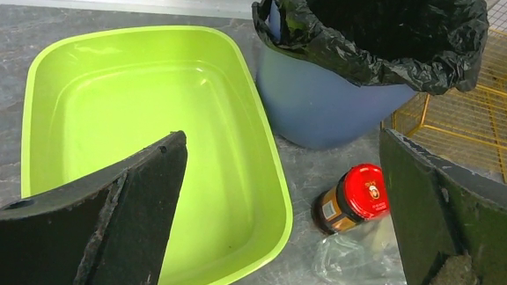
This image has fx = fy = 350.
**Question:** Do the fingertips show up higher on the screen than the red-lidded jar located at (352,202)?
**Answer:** Yes.

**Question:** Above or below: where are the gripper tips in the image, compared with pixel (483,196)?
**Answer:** The gripper tips appear above pixel (483,196) in the image.

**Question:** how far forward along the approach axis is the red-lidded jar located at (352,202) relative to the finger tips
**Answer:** To be level with the red-lidded jar located at (352,202), the gripper must still advance 3.1 inches.

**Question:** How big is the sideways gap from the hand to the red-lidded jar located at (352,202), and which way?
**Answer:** To be in line with the red-lidded jar located at (352,202), the fingertips should slide 3.0 inches right.

